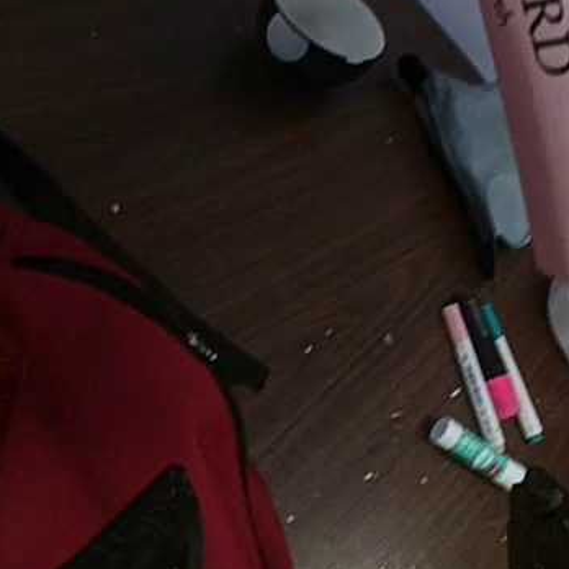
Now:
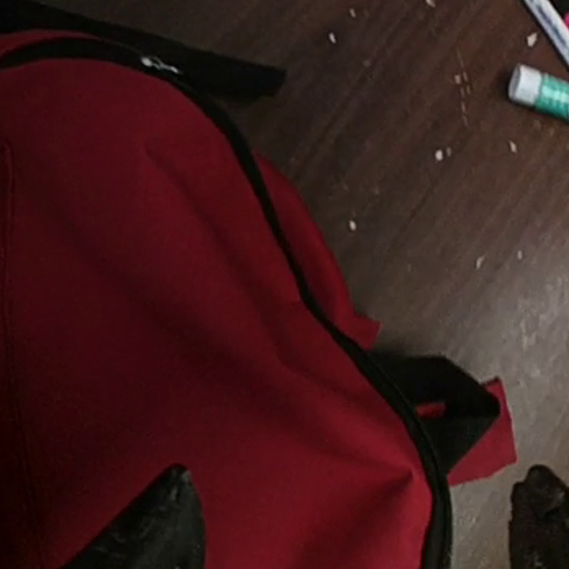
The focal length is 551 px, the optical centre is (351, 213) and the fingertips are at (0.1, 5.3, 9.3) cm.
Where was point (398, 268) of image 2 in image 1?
[319, 562]
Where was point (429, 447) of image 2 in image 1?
out of view
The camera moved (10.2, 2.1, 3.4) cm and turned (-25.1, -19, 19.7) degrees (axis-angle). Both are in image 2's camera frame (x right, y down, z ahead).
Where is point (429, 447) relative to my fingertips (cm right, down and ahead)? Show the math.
Match in image 1: out of view, so can't triangulate
Estimated depth ≈ 16.8 cm
Right of the camera ≈ 2.5 cm
Down from the camera ≈ 7.6 cm
Offset = (right, down, depth) − fingertips = (2.5, 7.6, 16.8) − (0.1, 5.3, 9.3) = (2.4, 2.3, 7.5) cm
If I closed now, would that point be between the fingertips? no
